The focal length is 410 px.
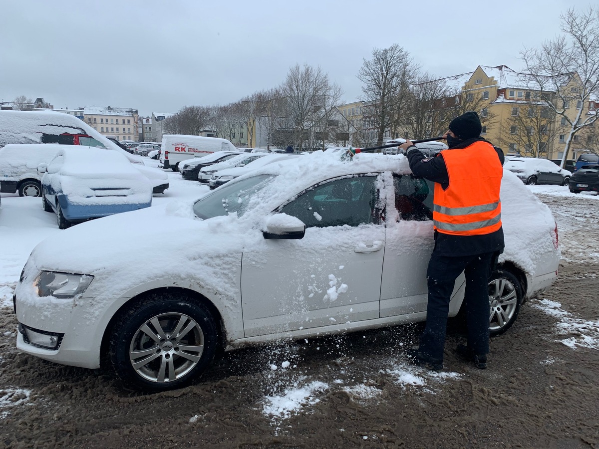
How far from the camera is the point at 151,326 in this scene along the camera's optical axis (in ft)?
9.18

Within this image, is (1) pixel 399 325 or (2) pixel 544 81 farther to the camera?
(2) pixel 544 81

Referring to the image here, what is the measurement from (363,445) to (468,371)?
135 cm

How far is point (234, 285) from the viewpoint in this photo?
2.94m

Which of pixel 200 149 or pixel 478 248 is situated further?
pixel 200 149

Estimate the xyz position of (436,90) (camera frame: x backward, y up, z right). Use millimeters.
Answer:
(-33656, 10955, 11158)

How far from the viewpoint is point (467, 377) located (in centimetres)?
329

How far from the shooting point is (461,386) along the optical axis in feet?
10.4

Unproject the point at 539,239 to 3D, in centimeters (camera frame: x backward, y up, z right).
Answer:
(-398, -15, 231)

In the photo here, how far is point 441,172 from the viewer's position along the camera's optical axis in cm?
312

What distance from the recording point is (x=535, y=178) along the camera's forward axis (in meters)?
23.8

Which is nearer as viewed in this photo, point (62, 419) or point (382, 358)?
point (62, 419)

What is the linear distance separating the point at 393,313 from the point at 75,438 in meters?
2.40

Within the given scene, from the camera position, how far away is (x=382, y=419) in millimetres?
2744

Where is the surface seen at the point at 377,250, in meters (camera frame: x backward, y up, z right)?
(-3.28, -0.20, 0.62)

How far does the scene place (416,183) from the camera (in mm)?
3600

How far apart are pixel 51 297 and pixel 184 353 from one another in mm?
942

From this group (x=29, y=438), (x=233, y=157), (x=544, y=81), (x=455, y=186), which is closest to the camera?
(x=29, y=438)

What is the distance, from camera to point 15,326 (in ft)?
12.7

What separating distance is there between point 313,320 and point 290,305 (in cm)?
23

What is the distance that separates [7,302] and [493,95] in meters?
61.9

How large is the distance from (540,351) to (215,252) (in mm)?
3067

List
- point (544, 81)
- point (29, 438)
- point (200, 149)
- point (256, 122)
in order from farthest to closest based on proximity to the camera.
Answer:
point (256, 122) > point (544, 81) > point (200, 149) > point (29, 438)
